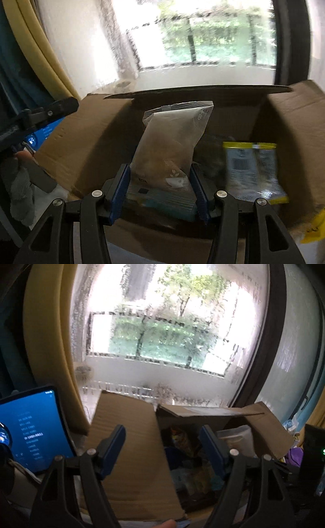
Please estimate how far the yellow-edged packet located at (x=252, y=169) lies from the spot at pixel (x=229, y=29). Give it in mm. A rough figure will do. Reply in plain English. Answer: roughly 1738 mm
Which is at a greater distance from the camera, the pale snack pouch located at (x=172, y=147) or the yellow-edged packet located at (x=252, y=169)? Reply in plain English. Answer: That would be the yellow-edged packet.
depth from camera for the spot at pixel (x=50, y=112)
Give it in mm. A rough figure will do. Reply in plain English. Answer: Roughly 106 mm from the viewpoint.
